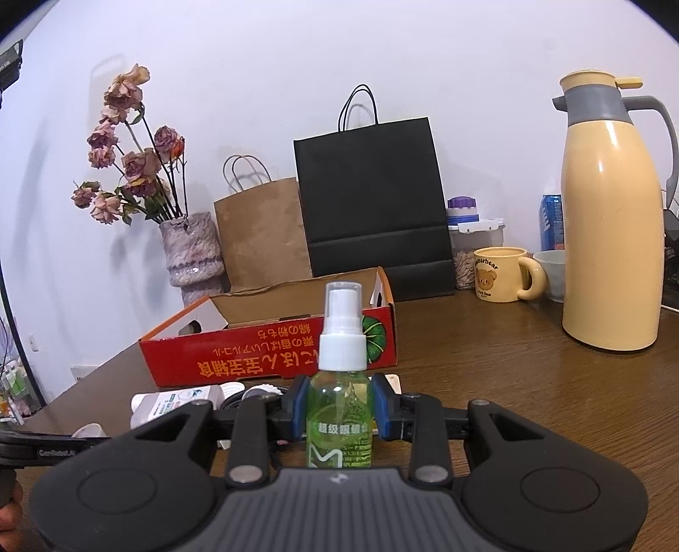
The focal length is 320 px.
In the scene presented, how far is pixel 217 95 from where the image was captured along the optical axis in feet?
1.954

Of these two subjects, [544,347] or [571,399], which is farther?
[544,347]

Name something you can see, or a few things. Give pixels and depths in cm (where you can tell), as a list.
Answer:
- tall yellow thermos [611, 229]
- bear mug [505, 274]: 44.5 cm
- upright green spray bottle [342, 340]: 13.1 cm

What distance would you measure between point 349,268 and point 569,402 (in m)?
0.429

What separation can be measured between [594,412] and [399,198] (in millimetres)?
445

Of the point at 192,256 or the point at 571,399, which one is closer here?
the point at 571,399

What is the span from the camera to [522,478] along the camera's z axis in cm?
4.9

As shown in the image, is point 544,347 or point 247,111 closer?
point 544,347

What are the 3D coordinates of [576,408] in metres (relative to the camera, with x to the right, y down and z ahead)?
(0.195, 0.084, 0.197)

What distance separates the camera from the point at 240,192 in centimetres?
62.1

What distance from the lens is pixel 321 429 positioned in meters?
0.121

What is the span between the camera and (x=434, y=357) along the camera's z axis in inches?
13.44

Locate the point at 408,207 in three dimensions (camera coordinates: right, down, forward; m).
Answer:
(0.116, -0.173, 0.520)

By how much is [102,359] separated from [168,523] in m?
1.243

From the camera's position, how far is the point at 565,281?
31.7 centimetres

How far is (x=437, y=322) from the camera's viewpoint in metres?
0.442

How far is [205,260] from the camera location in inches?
24.50

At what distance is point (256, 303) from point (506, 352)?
1.402ft
